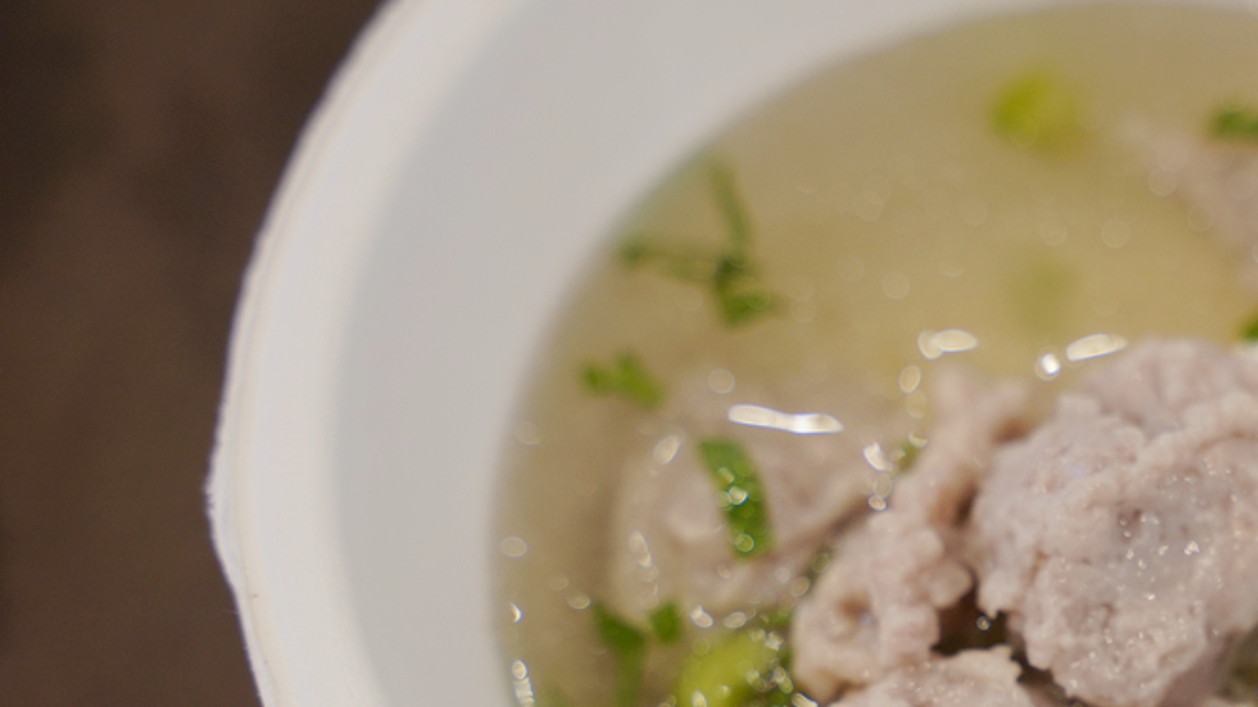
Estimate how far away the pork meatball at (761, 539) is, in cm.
41.1
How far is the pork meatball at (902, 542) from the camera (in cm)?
39.8
